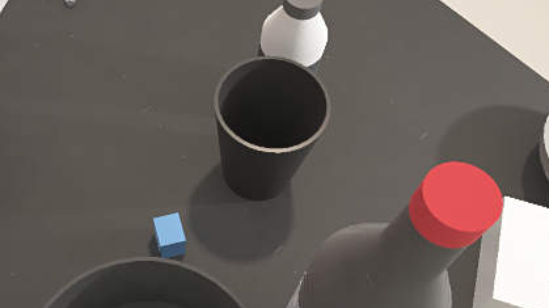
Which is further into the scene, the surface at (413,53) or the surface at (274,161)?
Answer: The surface at (413,53).
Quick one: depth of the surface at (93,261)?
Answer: About 535 mm.
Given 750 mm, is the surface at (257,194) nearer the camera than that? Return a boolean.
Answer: True
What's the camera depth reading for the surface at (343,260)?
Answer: About 338 mm.
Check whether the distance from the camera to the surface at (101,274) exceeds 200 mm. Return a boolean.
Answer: True
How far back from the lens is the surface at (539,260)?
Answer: About 549 mm.
